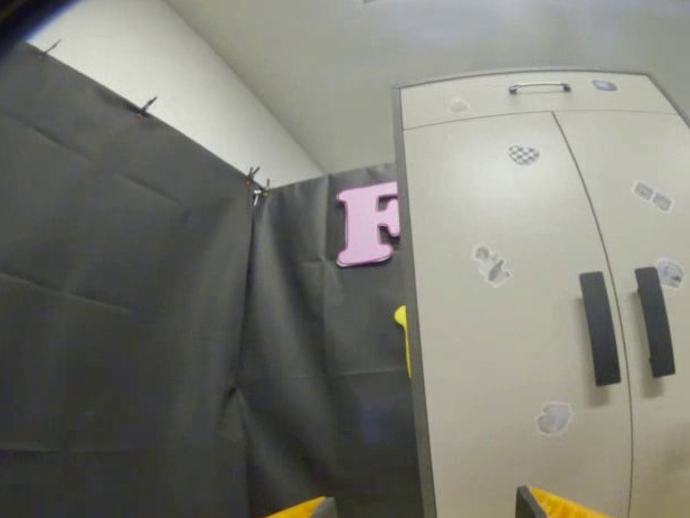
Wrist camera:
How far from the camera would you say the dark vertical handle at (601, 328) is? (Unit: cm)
It's roughly 30.8 centimetres from the lens.

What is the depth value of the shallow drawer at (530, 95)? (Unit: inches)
It's roughly 20.4 inches from the lens.

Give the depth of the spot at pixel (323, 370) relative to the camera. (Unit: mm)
Somewhere near 1026 millimetres.

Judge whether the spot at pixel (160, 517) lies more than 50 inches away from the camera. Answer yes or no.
No

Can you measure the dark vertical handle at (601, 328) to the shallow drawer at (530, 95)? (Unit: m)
Approximately 0.476 metres.

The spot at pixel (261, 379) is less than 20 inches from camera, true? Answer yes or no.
No

